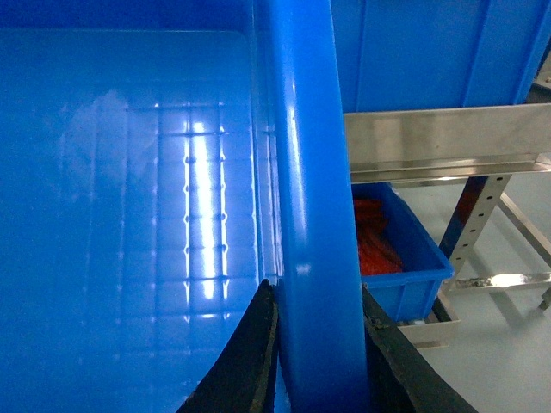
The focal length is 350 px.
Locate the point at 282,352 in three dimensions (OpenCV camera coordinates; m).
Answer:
(0.000, 0.031, 0.076)

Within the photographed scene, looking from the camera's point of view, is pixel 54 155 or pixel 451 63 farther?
pixel 451 63

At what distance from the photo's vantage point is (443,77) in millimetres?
423

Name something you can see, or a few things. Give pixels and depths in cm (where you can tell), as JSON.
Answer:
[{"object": "blue crate", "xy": [430, 52], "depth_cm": 40.4}, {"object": "grey floor", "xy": [499, 335]}, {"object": "perforated upright post", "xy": [473, 216], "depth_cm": 76.7}]

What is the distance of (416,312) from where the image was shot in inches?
33.16

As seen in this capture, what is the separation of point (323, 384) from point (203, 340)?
161 mm

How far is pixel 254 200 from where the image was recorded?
9.21 inches

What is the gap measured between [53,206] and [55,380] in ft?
0.36

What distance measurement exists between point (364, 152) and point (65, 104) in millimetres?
355

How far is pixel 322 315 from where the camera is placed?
69 mm

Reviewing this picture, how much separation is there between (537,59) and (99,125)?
1.572ft

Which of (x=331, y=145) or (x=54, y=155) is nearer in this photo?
(x=331, y=145)

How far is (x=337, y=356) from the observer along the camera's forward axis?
0.07 meters

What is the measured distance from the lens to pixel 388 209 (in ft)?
3.19

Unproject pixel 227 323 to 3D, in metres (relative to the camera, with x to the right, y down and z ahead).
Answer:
(-0.034, 0.068, 0.213)

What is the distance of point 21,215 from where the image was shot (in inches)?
8.76

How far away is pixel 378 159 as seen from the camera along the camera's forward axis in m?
0.48

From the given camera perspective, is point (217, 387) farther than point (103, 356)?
No
